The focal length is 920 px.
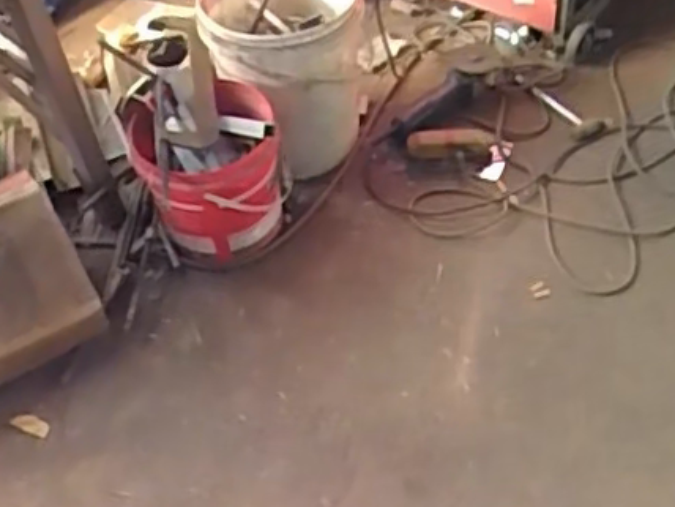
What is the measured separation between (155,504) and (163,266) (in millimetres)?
500

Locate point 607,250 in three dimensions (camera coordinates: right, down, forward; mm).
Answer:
(500, -6, 1718)

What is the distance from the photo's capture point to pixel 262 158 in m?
1.610

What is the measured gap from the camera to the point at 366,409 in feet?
5.116

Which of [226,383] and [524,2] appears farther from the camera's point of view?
[524,2]

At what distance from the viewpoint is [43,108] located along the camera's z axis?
1732mm

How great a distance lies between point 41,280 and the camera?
5.282ft

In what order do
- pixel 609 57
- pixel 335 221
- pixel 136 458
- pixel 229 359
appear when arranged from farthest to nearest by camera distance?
pixel 609 57, pixel 335 221, pixel 229 359, pixel 136 458

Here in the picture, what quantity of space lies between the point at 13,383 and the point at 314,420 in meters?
0.523

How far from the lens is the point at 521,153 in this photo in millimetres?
1913

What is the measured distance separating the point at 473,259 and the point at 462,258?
21 millimetres

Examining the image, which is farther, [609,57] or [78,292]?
[609,57]

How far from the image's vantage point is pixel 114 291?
66.67 inches

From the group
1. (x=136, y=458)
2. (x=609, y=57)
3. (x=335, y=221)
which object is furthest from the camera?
(x=609, y=57)

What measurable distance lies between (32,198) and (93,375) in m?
0.345

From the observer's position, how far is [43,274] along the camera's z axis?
1.617 metres

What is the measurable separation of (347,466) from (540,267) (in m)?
0.527

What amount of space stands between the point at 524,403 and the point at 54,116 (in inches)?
39.52

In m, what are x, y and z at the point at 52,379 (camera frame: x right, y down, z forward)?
(-0.500, 0.221, 1.609)

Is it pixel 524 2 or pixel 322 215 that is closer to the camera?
pixel 322 215

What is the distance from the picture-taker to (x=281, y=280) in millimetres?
1754

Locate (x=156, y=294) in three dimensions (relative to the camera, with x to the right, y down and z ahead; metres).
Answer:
(-0.337, 0.076, 1.708)

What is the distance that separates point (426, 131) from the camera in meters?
1.939
